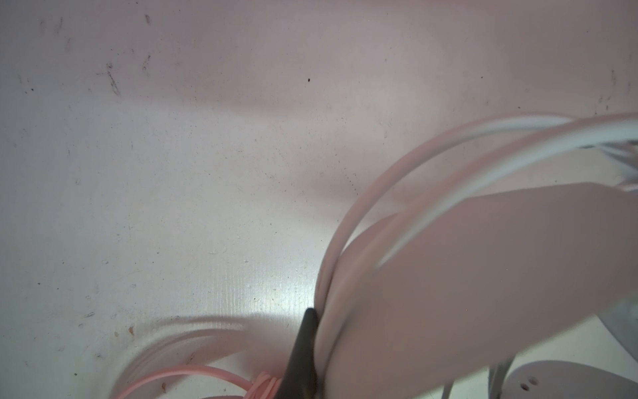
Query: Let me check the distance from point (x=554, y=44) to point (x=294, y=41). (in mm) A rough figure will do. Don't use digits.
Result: Two hundred seventy-three millimetres.
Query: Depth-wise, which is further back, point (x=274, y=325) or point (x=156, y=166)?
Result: Point (x=274, y=325).
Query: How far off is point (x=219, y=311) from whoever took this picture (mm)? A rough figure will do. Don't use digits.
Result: Two hundred fourteen millimetres.
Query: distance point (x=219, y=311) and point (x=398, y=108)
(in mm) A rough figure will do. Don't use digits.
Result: Two hundred fifty-one millimetres.
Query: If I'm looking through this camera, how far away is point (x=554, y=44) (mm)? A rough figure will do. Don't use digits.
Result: Two hundred thirty-four millimetres.
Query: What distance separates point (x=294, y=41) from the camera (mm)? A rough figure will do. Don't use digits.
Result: One hundred ninety millimetres.
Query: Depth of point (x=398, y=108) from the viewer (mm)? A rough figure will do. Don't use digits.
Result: Two hundred fifteen millimetres.
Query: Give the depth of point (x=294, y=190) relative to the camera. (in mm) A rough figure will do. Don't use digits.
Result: Two hundred nine millimetres.
